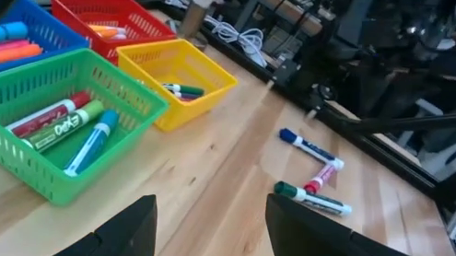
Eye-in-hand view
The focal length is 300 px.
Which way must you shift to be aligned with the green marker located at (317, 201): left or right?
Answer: Right.
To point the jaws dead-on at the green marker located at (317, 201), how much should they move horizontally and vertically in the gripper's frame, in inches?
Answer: 6.3 inches to the right / 5.2 inches down.
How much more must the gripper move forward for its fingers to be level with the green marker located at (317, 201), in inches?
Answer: 9.9 inches.
